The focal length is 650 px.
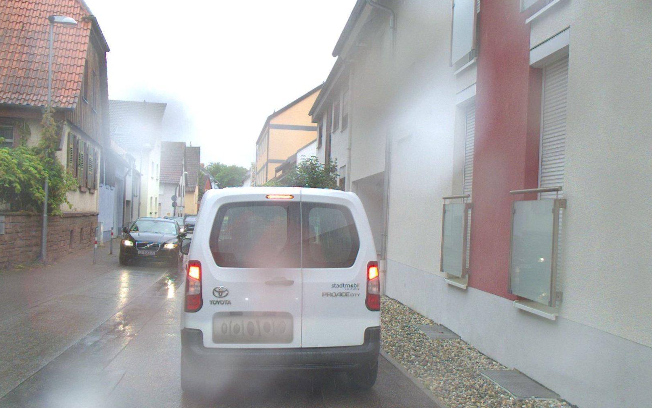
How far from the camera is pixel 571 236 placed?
19.4 ft

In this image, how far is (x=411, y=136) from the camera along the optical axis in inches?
484

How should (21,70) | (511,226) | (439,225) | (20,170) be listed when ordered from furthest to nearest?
(21,70), (20,170), (439,225), (511,226)

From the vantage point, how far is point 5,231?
15.6m

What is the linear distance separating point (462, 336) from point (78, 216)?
1669cm

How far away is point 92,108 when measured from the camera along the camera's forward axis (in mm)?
23724

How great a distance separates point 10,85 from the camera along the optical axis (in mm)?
18845

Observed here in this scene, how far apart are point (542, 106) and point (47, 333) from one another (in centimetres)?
666

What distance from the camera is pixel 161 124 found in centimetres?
5599

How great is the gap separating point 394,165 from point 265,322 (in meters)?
8.81

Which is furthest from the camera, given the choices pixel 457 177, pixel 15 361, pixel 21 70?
pixel 21 70

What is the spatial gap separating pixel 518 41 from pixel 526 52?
31 cm

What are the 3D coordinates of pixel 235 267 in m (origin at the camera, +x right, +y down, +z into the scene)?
(-0.74, 0.50, 5.38)

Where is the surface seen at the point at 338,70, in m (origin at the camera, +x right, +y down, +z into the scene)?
(0.41, -4.22, 21.70)

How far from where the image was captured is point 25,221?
16559 mm

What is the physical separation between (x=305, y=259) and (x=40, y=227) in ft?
46.3

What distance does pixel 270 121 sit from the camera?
5435cm

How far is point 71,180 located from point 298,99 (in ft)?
122

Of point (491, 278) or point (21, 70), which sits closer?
point (491, 278)

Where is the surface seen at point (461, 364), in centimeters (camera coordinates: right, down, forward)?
(190, 214, 910)

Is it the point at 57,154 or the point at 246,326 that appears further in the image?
the point at 57,154

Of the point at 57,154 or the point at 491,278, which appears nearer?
the point at 491,278

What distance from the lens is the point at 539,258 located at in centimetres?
641
